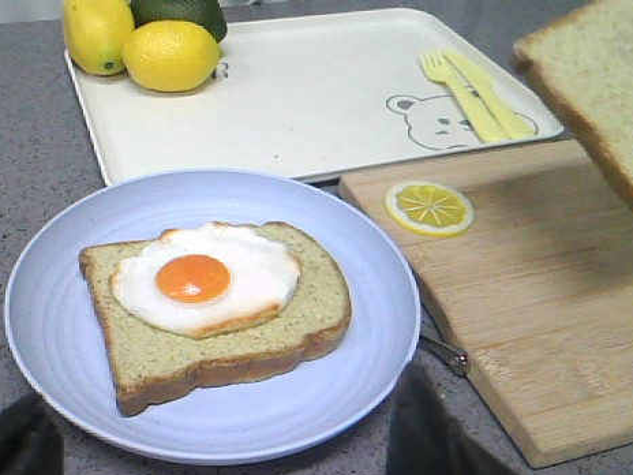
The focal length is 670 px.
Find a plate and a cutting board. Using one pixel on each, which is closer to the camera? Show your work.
Plate: at (236, 423), depth ≈ 33.2 cm
Cutting board: at (555, 290), depth ≈ 40.9 cm
Depths: 33.2 < 40.9
Closer to the camera: plate
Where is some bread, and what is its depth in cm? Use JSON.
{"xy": [158, 365], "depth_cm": 33.2}
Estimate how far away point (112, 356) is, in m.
0.34
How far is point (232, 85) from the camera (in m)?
0.60
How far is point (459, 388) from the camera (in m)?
0.36
